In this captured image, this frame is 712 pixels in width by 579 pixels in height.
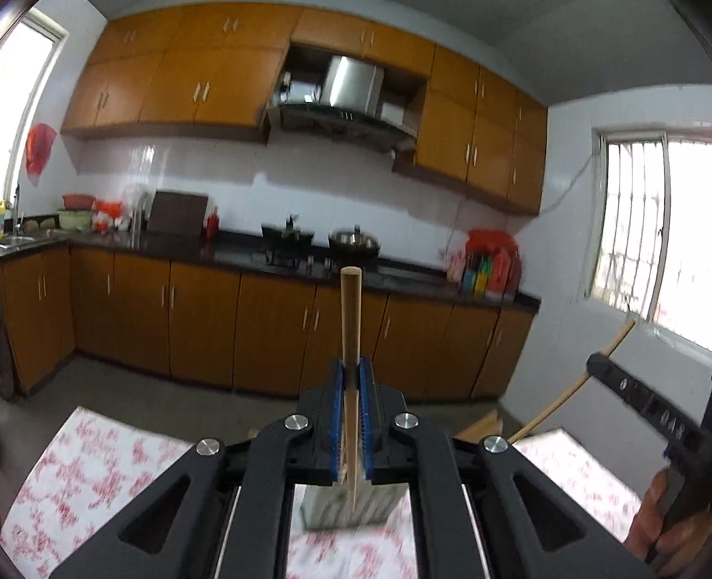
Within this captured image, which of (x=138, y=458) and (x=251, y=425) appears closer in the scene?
(x=138, y=458)

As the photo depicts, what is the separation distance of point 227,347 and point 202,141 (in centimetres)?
138.6

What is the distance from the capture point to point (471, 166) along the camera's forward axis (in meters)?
1.639

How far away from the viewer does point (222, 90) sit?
1.201m

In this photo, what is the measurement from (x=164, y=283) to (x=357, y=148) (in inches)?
58.38

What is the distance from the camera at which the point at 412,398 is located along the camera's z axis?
171.9cm

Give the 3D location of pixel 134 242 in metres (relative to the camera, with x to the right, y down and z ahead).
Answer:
(-1.241, -0.268, 1.248)

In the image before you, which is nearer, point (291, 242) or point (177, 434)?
point (177, 434)

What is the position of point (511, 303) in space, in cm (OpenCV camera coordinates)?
(110.2, 9.2, 182.9)

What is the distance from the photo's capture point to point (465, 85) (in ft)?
4.873

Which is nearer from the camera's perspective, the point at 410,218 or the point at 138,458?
the point at 138,458

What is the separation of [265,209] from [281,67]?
93.7 cm

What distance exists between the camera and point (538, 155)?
173.1cm

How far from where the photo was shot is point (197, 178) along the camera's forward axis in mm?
1623

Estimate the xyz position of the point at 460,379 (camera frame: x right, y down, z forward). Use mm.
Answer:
(698, 601, 1769)

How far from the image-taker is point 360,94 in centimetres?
144.1

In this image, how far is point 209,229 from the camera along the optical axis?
1658 mm

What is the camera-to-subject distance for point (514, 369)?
74.42 inches

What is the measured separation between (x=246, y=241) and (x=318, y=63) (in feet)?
4.318

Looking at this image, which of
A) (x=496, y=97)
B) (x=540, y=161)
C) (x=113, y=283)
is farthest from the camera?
(x=540, y=161)

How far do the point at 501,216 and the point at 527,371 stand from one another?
1.292m

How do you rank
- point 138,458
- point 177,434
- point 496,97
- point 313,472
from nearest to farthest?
point 313,472 < point 138,458 < point 177,434 < point 496,97

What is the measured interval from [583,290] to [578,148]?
3.416 ft
